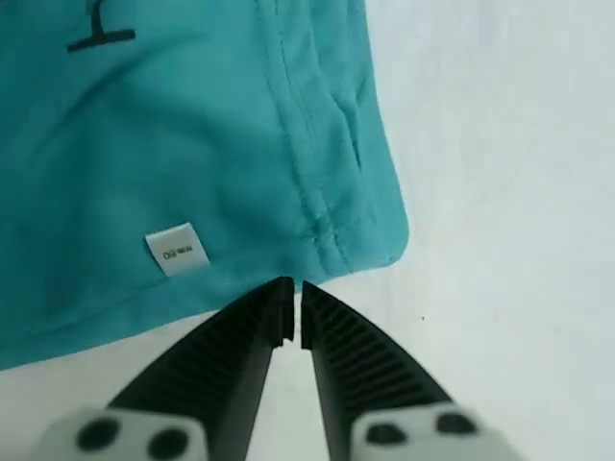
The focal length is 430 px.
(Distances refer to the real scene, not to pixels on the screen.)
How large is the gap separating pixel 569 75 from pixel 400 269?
90 millimetres

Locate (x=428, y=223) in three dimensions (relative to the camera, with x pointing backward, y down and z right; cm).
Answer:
(-16.2, -0.3, 4.1)

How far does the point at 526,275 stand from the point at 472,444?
0.111 metres

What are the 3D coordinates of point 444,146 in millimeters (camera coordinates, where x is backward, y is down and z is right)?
(-156, -30, 46)

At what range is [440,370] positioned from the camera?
17.5 centimetres

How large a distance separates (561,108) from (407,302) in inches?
3.50

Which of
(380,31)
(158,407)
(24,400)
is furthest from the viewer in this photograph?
(24,400)

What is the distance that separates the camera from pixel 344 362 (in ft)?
0.316

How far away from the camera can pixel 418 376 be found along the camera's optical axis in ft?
0.301

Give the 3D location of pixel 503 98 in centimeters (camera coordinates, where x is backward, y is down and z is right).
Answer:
(-15.3, -4.7, 6.5)

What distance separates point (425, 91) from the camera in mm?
152

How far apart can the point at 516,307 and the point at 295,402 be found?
9.6 centimetres

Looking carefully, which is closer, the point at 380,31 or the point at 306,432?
the point at 380,31

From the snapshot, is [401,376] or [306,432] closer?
[401,376]

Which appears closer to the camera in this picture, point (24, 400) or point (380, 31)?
point (380, 31)

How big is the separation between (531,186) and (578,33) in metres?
0.054

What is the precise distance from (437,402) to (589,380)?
0.132 meters

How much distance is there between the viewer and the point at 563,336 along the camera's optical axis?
0.173 metres

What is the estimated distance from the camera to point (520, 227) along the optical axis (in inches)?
6.41

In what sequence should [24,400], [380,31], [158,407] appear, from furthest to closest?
1. [24,400]
2. [380,31]
3. [158,407]

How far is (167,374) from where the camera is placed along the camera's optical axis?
0.091m

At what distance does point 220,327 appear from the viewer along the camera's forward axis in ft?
0.353

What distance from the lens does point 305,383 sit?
0.578 ft
